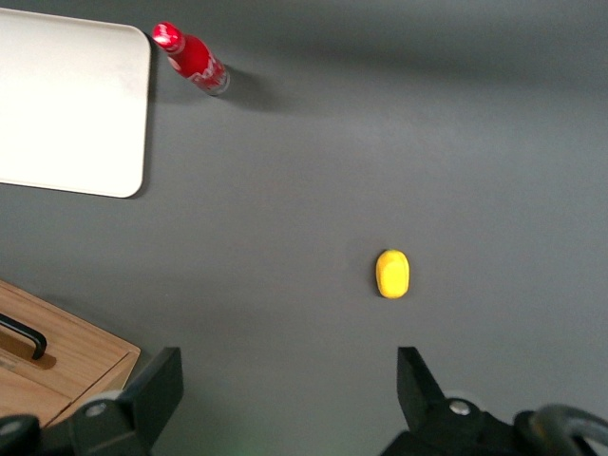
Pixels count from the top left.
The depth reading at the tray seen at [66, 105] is 581mm.
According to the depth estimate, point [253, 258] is 616mm from the camera.
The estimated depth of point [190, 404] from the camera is 654mm.
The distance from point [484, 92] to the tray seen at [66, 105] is 669mm.
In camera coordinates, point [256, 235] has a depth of 611mm.
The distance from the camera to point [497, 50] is 572mm.
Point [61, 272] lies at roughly 619mm from the camera.
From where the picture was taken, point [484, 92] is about 580mm away.
